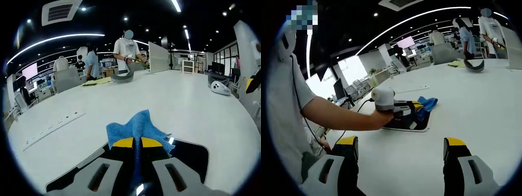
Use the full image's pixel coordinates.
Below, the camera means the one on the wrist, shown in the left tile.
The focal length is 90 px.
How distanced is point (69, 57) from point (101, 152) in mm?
7051

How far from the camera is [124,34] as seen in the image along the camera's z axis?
3.818ft

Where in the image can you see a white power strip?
(53, 127)

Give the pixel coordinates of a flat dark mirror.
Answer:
(191, 150)

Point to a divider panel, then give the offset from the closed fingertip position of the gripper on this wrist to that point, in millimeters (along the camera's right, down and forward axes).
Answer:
[158, 57], offset (295, -594, 851)

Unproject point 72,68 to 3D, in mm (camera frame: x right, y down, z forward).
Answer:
(-1068, -543, 1095)

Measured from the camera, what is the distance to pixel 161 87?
411 millimetres

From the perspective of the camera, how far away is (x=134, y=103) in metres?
0.263

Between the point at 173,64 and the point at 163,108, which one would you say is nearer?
the point at 163,108

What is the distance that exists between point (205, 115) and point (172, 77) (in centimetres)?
54.1

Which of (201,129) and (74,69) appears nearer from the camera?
(201,129)

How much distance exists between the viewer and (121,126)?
131 millimetres

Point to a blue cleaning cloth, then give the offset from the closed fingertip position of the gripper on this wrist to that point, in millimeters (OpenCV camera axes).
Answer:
(139, 127), offset (8, -8, 5)

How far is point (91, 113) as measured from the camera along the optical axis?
0.729ft

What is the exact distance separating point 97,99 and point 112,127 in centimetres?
22.4

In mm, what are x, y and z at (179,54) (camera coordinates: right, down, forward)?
(3201, -3297, 5010)

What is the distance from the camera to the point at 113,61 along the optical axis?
17.565 feet

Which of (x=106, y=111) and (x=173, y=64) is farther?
(x=173, y=64)

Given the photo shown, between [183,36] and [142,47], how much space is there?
10.052ft

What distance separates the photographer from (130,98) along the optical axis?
31.2 centimetres

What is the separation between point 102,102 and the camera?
0.936 ft
